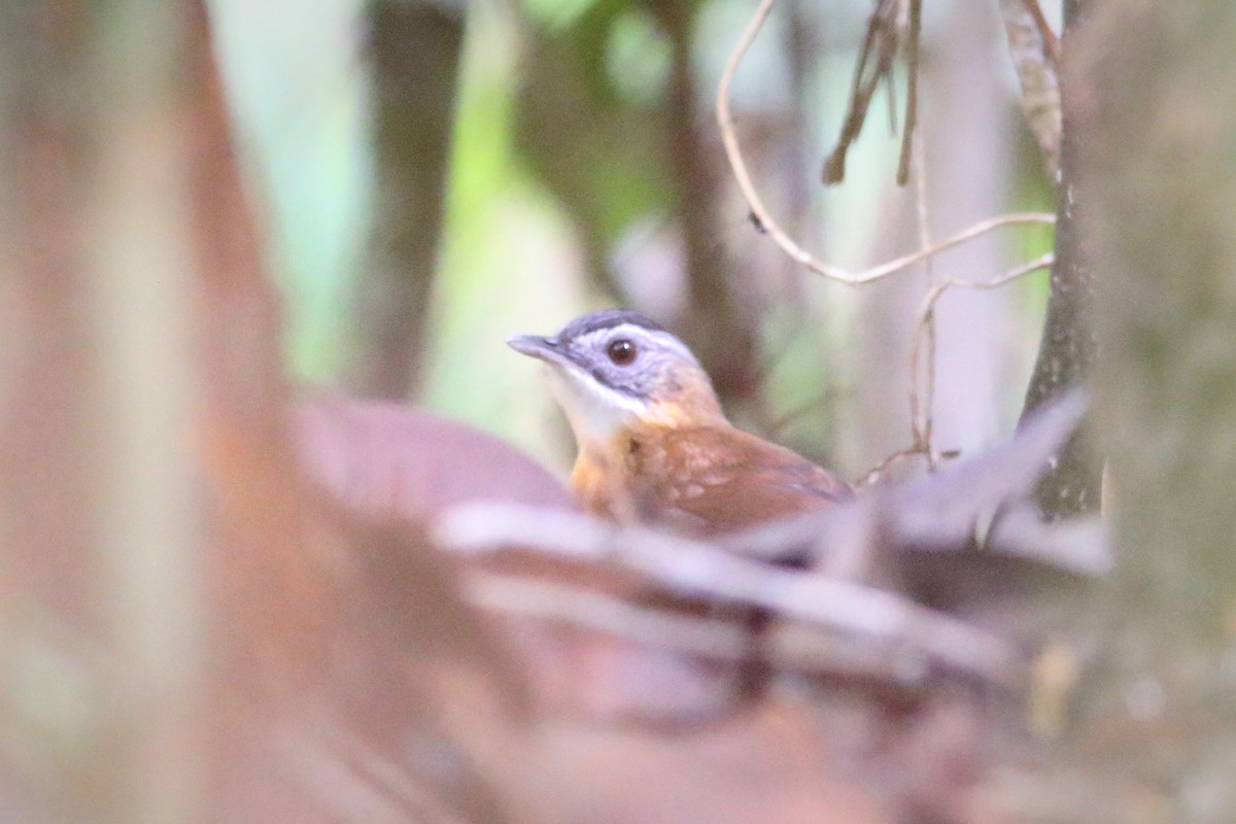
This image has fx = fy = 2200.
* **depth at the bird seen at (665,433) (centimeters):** 46.2
